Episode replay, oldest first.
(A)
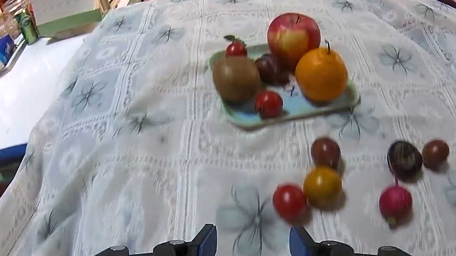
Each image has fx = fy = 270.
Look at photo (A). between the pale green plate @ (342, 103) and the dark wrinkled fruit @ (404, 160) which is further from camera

the pale green plate

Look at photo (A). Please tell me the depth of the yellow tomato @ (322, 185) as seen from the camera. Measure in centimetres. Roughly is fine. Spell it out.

twenty-five centimetres

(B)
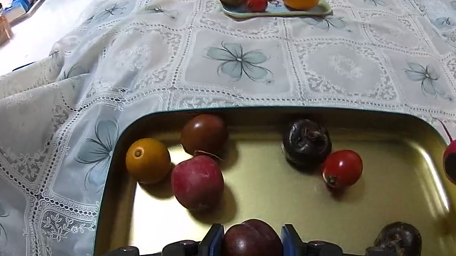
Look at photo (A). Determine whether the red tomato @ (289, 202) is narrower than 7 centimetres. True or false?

true

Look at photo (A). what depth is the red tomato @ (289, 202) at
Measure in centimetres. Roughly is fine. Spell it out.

twenty-five centimetres

